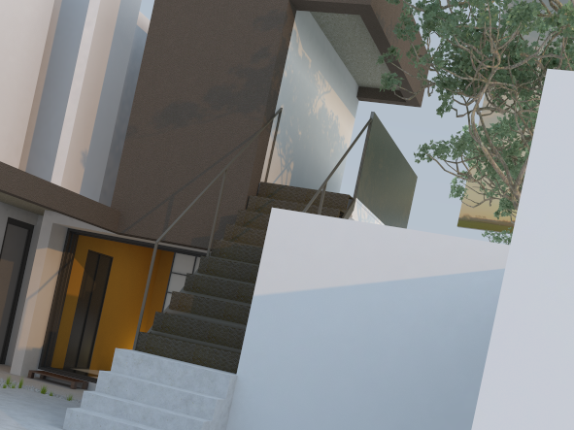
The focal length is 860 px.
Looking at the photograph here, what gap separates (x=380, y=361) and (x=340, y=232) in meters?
1.16

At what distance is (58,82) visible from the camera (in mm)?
12553

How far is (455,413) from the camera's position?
22.3 feet

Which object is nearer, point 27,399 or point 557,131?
point 557,131

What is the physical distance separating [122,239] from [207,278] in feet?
9.41

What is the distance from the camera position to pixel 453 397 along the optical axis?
684 centimetres

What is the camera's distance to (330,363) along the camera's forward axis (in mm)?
7197

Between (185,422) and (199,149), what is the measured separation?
4.27 meters

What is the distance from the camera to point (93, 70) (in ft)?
38.2

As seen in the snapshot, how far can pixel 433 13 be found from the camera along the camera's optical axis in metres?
8.65

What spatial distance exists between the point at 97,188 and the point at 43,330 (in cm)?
215

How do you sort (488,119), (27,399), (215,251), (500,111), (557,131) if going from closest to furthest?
(557,131) < (27,399) < (215,251) < (500,111) < (488,119)

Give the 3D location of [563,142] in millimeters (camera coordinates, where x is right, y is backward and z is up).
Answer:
(944, -3010, 243)

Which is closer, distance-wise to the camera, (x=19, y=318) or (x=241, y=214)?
(x=241, y=214)

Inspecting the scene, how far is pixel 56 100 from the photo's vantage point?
41.0 ft

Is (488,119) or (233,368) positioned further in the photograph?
(488,119)

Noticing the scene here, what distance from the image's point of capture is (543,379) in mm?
2867

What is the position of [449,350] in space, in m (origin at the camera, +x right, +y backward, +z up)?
(1.32, -6.92, -1.10)

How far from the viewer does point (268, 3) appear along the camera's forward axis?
412 inches

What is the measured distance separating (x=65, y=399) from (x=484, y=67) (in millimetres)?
5848

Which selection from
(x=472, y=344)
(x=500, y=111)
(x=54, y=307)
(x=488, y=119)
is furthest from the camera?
(x=488, y=119)

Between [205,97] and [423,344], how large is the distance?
4.75 m

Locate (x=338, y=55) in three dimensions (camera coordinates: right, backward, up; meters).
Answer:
(0.72, -12.48, 2.21)
